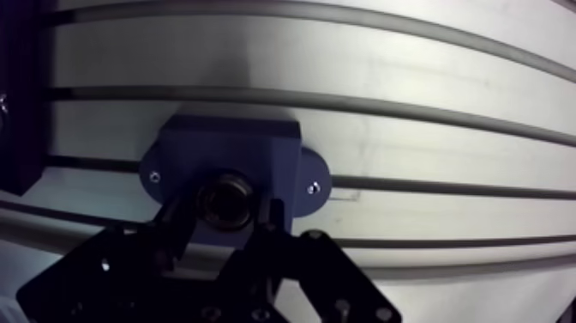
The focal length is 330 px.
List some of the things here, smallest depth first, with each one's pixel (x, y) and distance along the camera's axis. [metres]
dark purple block: [23, 71], 0.152 m
dark purple block: [271, 155], 0.170 m

